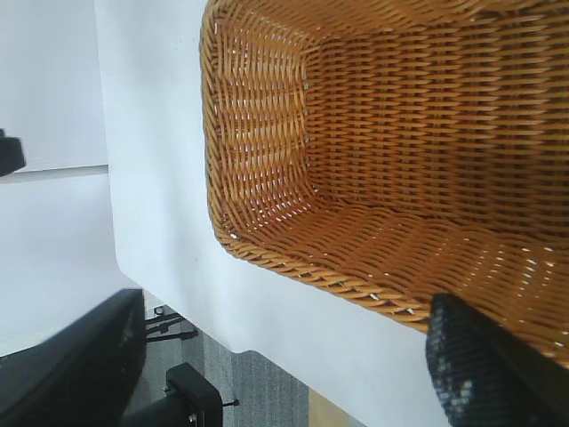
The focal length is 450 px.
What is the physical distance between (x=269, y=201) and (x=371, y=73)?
4.86 inches

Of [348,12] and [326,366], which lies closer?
[348,12]

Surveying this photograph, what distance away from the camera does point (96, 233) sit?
0.790 meters

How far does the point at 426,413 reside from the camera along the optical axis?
1.071ft

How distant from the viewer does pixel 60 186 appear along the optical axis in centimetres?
74.5

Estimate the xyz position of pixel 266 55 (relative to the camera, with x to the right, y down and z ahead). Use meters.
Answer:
(-0.016, -0.112, 0.347)

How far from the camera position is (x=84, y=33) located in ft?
2.318

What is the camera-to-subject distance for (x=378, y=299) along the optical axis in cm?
24.0

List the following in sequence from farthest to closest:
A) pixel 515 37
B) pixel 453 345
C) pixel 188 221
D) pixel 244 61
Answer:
pixel 188 221 > pixel 244 61 > pixel 515 37 > pixel 453 345

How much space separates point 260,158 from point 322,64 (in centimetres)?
8.5

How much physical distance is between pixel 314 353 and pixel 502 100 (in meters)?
0.266

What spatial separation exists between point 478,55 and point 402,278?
133mm

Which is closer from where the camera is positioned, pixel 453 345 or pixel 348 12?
pixel 453 345

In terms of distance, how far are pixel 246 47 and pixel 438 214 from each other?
18.2 cm

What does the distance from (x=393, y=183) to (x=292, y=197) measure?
89 millimetres

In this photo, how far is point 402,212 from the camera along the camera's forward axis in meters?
0.312

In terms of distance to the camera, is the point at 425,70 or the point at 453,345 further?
the point at 425,70

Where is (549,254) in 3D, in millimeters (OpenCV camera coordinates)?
(138, 27, 242)

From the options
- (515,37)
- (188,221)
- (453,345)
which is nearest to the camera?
(453,345)

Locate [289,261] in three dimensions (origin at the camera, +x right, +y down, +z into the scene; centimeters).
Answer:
(0.1, 3.7, 28.8)

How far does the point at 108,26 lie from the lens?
2.203ft

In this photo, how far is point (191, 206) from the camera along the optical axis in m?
0.552

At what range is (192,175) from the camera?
1.771 ft
